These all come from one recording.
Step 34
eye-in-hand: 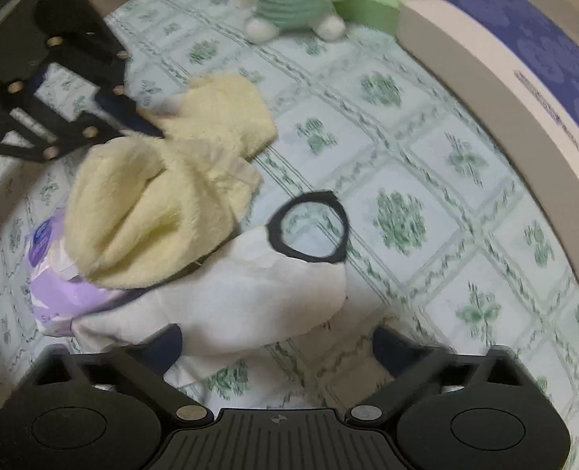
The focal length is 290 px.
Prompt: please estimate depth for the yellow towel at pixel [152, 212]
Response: approximately 0.158m

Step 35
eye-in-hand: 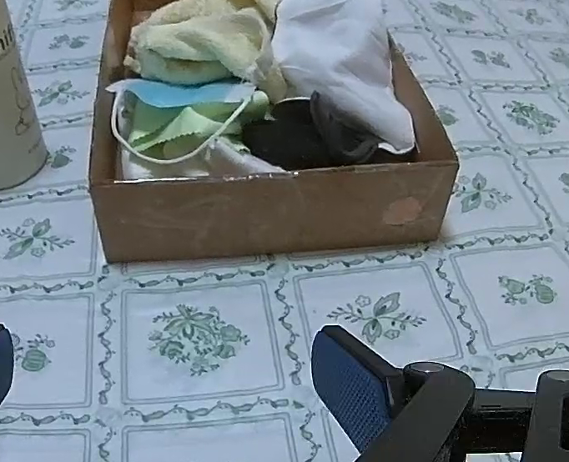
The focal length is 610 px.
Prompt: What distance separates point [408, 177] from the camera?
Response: approximately 0.362m

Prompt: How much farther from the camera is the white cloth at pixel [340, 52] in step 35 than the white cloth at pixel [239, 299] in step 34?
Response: 0.252m

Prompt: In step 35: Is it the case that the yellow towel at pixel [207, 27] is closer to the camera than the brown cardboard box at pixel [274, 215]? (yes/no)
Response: no

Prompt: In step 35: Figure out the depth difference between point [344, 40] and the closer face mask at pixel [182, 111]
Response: approximately 0.061m

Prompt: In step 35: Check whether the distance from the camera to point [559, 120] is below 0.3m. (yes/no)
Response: no

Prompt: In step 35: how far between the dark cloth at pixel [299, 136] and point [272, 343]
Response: approximately 0.136m

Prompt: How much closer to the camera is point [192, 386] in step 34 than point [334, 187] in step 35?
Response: 0.170m

